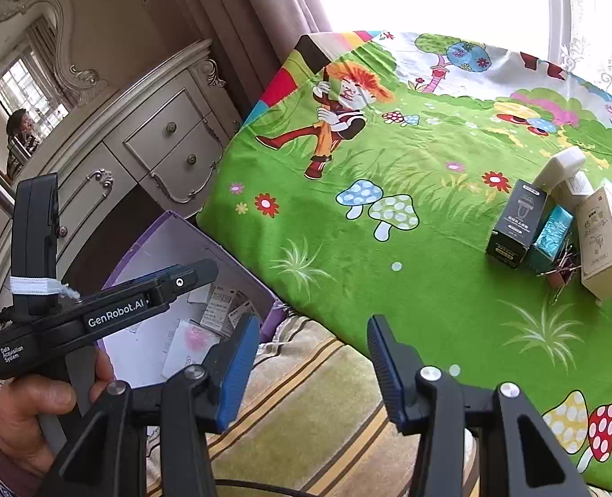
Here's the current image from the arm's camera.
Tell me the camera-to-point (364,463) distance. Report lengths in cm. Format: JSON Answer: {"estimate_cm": 12.2}
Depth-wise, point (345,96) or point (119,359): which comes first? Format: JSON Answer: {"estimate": "point (119,359)"}
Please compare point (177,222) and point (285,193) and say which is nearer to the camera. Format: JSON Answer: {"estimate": "point (285,193)"}
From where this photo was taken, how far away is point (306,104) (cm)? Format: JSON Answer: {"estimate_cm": 40.3}
